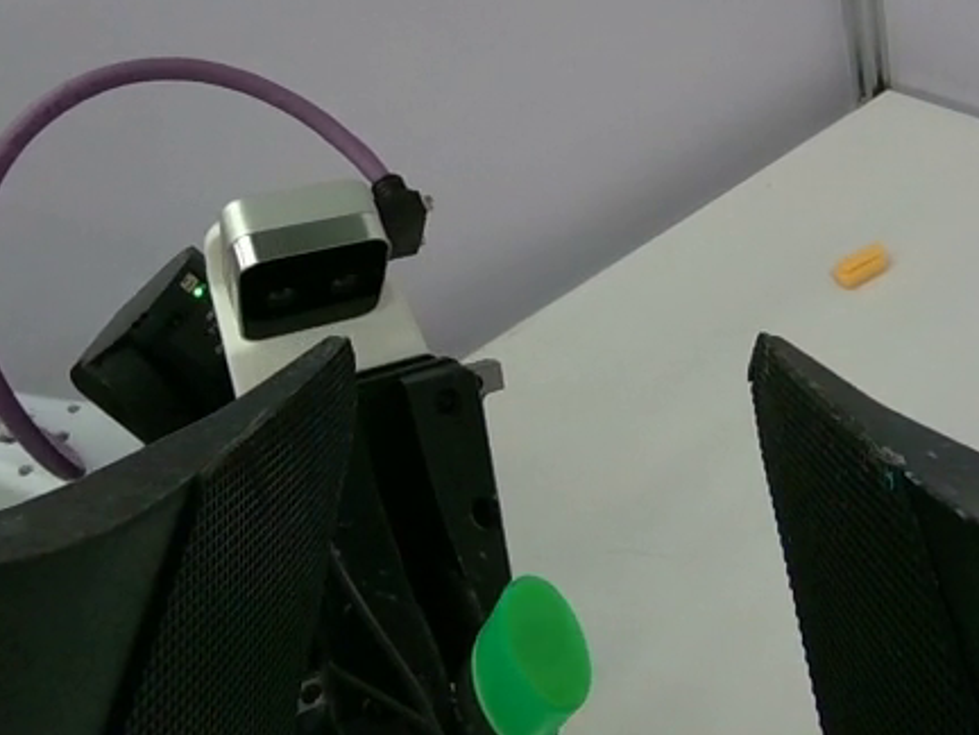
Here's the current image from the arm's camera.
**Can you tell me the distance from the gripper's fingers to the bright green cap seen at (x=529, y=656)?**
~69mm

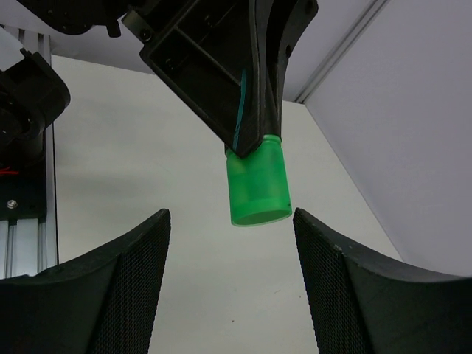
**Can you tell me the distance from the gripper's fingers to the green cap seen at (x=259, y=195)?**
~40mm

